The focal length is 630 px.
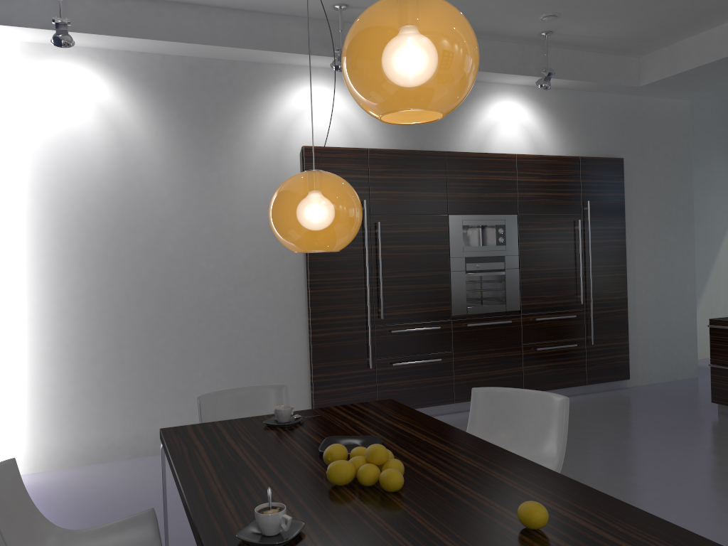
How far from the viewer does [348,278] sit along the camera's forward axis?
5584 millimetres

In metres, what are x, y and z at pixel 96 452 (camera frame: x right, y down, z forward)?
(-2.06, 1.38, 4.86)

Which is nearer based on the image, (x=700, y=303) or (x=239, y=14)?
(x=239, y=14)

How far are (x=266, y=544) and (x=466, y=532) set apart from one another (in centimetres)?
50

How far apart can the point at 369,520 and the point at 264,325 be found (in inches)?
148

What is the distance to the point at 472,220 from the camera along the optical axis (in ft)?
19.9

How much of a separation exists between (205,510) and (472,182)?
188 inches

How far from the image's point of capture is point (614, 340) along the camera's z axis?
6759 mm

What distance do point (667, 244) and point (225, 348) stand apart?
5052mm

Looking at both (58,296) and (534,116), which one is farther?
(534,116)

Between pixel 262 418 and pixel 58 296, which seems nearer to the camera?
pixel 262 418

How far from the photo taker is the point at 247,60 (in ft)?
17.3

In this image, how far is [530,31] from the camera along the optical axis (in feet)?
18.6

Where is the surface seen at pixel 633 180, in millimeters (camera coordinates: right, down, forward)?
(2969, -1013, 6937)

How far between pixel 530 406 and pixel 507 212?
337 centimetres

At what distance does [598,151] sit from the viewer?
6.74 meters

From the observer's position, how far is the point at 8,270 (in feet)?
15.2

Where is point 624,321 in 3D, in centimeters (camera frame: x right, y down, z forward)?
(282, 53, 681)

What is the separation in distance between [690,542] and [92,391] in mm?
4404

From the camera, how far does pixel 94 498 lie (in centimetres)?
413

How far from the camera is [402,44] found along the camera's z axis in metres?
1.47

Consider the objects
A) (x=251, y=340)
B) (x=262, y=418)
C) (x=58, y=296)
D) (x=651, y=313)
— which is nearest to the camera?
(x=262, y=418)

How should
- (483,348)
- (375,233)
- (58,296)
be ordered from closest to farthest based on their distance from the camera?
(58,296)
(375,233)
(483,348)
